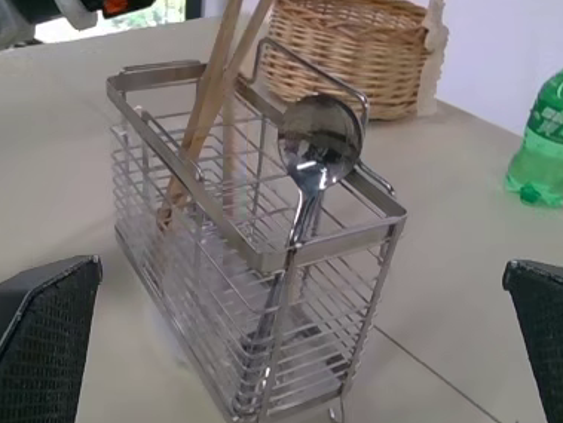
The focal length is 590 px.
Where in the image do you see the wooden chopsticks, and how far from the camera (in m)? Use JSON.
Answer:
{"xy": [219, 79], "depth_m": 0.370}

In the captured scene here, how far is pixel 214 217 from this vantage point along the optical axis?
0.26 m

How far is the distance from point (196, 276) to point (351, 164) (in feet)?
0.34

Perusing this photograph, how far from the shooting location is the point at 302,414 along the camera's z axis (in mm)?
325

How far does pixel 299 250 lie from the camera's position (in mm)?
235

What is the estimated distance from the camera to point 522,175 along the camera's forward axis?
0.57m

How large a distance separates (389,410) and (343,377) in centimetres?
4.5

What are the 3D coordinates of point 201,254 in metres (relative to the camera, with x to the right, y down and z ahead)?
(-0.042, 0.023, 0.307)

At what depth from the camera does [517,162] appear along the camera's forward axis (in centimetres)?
57.7

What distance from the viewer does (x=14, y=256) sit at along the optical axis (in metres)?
0.41

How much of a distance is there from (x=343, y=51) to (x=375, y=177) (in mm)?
367

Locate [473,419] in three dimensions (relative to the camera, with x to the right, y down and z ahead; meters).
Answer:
(0.112, 0.122, 0.350)

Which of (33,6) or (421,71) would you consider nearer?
(33,6)

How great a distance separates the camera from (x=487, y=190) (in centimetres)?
58.9

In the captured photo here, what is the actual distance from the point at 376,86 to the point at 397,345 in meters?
0.34

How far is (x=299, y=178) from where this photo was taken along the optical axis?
0.969ft

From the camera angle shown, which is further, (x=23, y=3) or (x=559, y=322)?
(x=23, y=3)

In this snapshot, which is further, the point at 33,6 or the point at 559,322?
the point at 33,6
